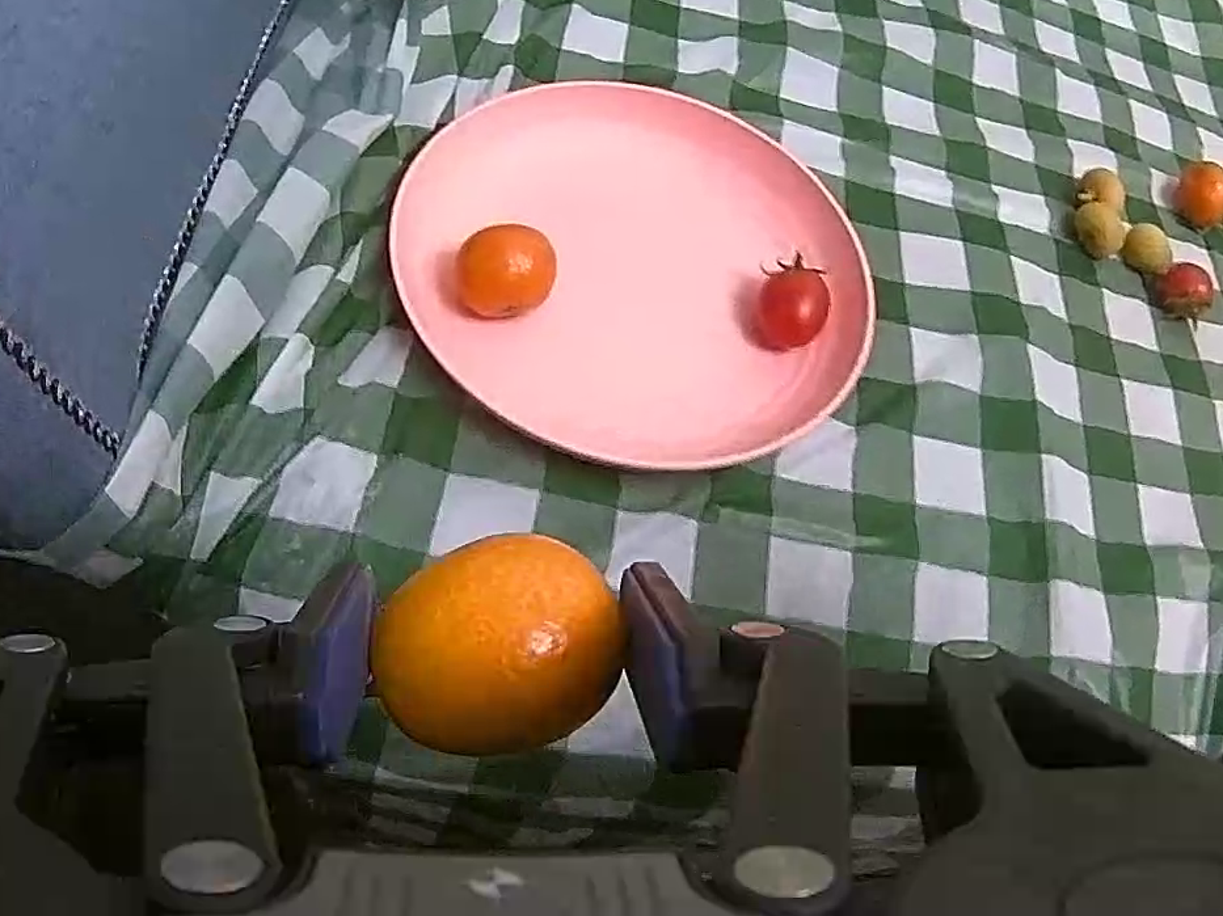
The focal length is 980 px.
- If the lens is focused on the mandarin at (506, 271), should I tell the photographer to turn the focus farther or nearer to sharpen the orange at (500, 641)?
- nearer
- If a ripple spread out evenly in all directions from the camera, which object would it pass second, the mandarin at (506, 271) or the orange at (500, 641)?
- the mandarin
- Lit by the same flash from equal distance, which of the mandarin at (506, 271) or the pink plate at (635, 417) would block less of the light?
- the mandarin
